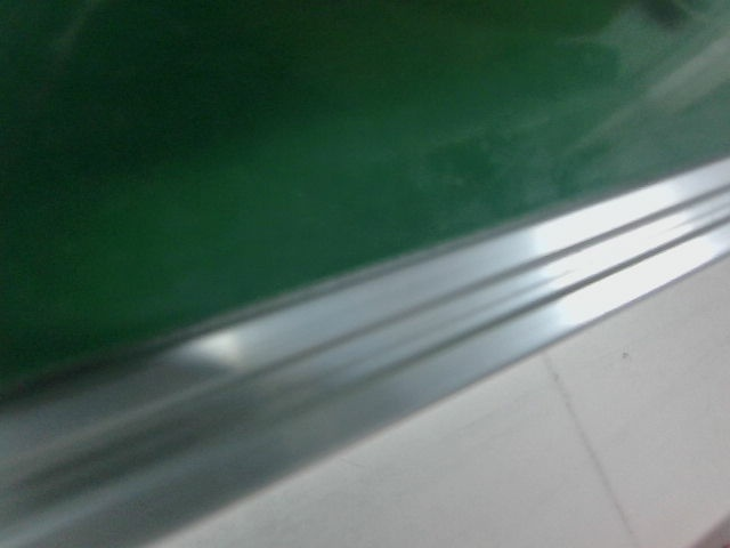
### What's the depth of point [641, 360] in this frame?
I'd estimate 36.8 centimeters.

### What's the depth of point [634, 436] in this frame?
I'd estimate 34.2 centimeters.

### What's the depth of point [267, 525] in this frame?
I'd estimate 24.1 centimeters.

